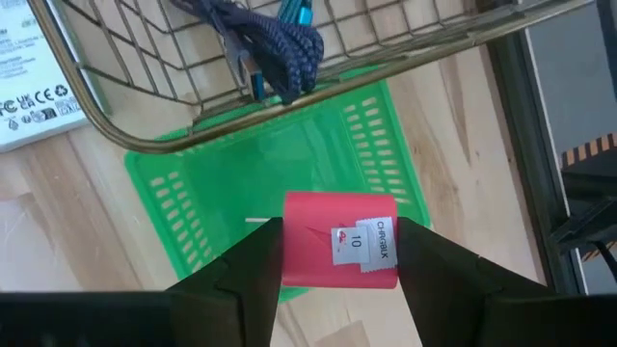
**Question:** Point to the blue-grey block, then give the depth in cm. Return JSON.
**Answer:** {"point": null, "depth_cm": null}

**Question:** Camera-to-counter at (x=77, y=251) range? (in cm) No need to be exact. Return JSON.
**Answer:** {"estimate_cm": 20}

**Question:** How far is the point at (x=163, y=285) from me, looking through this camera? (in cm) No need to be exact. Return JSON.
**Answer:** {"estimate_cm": 22}

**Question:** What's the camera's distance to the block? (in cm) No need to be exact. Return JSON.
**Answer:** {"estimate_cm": 10}

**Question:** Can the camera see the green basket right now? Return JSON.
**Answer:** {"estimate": true}

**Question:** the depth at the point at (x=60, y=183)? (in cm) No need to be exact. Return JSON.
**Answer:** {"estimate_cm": 20}

